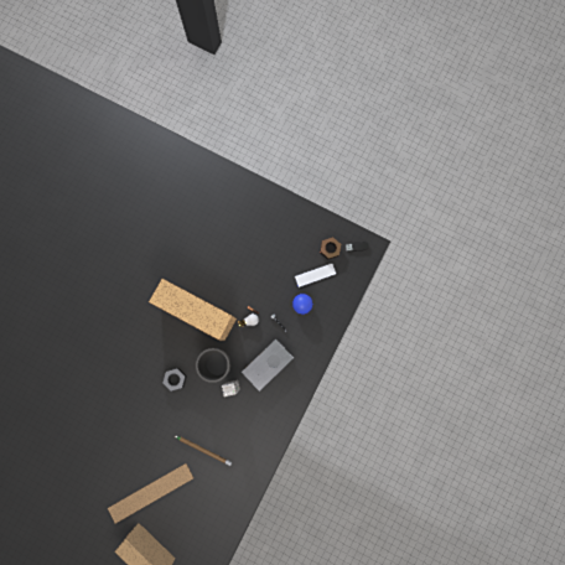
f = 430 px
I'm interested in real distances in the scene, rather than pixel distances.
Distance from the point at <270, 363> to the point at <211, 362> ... 12.0 cm
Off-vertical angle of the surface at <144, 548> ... 1 degree
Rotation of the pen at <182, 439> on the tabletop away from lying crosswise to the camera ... 26 degrees
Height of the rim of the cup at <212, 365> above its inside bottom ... 6.9 cm
